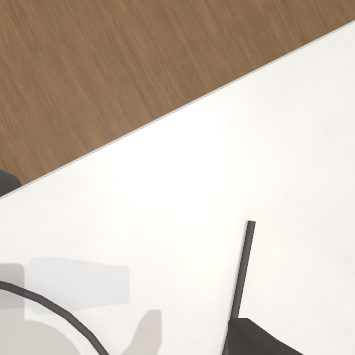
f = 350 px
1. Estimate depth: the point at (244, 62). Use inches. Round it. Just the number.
43
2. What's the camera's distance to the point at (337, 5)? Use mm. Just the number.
1189
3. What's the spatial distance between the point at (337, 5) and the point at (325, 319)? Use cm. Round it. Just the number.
117
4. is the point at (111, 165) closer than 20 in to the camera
Yes
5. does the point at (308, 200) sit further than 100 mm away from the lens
Yes
